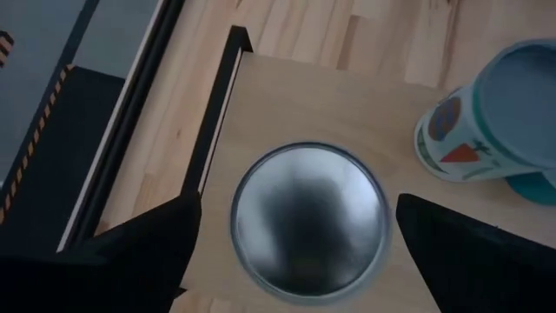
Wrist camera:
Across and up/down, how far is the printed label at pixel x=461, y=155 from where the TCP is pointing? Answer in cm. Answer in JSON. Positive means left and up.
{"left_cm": -9.6, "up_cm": 0.2}
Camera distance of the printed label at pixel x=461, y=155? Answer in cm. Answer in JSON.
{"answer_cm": 16.3}
